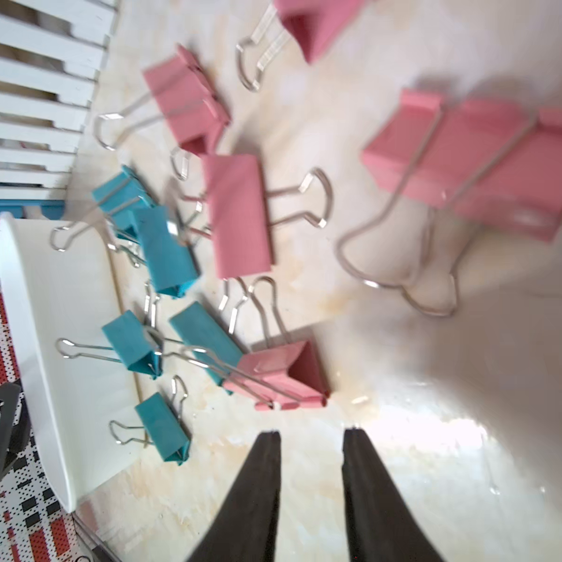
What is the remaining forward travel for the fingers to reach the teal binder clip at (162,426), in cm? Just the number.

10.4

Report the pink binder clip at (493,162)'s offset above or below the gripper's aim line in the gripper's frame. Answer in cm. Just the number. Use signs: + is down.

-7.7

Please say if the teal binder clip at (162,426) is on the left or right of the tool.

left

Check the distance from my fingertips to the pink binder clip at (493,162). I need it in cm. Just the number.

8.9

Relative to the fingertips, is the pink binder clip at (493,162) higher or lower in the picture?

higher

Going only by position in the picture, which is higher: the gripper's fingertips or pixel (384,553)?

the gripper's fingertips

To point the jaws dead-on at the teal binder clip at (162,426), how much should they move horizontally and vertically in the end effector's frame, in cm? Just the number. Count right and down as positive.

(-11.2, 11.5)

